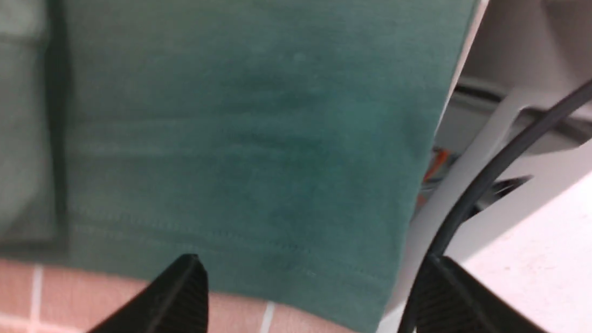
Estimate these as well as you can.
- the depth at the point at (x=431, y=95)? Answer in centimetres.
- 14.9 cm
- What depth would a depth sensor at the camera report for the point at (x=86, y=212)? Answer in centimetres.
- 16.3 cm
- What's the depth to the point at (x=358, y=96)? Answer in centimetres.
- 15.1 cm
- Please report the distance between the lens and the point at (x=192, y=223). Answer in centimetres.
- 16.4 cm
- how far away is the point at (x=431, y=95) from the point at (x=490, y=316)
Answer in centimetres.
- 8.0 cm
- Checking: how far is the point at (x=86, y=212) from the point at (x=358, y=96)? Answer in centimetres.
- 9.7 cm
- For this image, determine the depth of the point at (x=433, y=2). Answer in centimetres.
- 14.0 cm
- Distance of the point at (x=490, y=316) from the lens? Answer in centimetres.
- 8.5 cm
